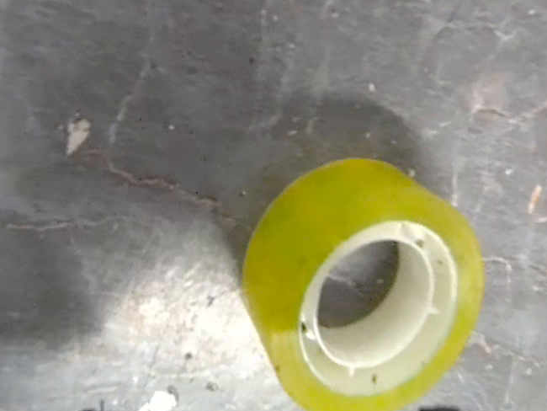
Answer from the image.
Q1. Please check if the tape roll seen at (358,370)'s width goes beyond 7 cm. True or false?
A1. false

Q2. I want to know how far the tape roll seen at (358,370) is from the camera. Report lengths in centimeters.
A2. 11.9

